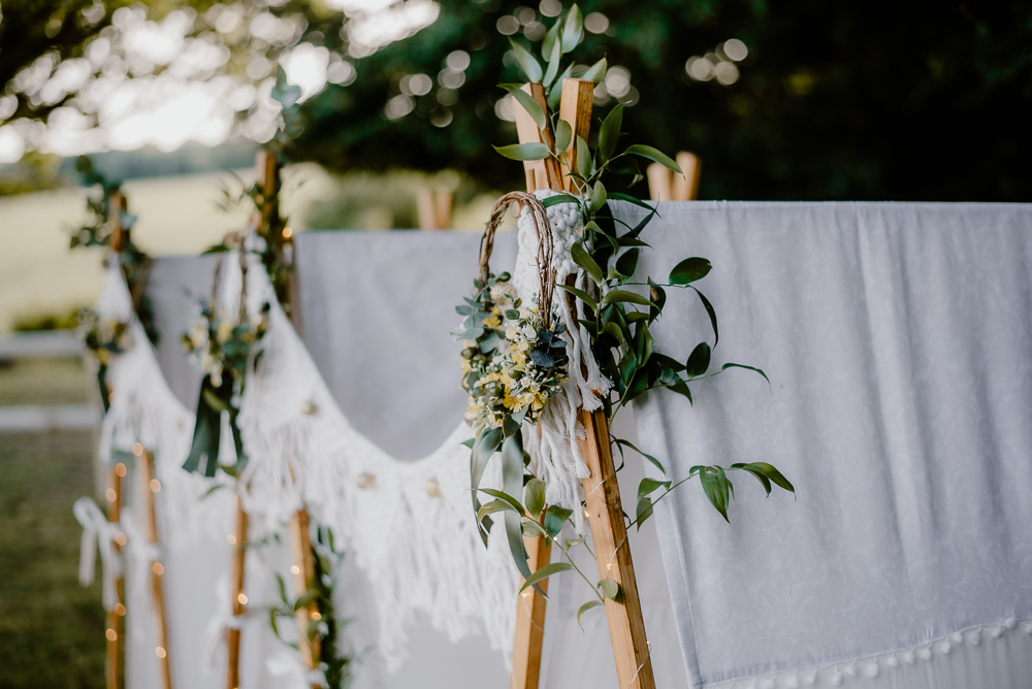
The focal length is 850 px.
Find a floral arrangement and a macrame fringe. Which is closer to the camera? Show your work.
Floral arrangement: at (597, 323), depth ≈ 106.1 cm
Macrame fringe: at (372, 497), depth ≈ 144.3 cm
Comparison: 106.1 < 144.3
Closer: floral arrangement
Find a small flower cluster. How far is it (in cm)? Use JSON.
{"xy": [508, 356], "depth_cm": 104.6}
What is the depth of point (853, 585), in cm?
119.8
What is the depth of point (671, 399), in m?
1.150
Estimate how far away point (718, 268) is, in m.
1.183
